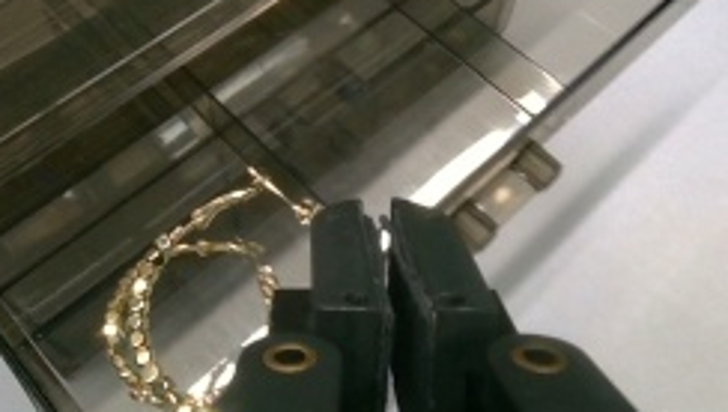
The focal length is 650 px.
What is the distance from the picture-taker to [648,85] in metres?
0.293

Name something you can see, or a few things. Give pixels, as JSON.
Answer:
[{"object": "gold chain", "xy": [177, 309]}]

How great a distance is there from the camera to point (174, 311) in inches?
8.98

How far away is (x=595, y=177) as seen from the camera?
0.268 metres

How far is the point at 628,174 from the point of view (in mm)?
269

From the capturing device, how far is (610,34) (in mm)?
305

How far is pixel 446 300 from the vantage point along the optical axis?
0.263 feet

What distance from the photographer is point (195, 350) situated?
0.222 metres

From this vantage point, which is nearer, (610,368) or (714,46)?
(610,368)

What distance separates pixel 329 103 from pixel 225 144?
46 millimetres

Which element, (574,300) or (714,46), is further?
(714,46)

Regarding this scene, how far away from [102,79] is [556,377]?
122mm

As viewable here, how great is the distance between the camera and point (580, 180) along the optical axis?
26.6 cm

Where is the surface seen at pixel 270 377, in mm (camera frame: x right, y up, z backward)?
(-10, -18, -68)

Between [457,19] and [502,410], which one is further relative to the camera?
[457,19]

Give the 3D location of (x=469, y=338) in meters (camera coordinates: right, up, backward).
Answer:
(0.012, -0.016, -0.078)

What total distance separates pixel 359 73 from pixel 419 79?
45 millimetres

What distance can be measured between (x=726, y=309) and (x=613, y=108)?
0.302 ft
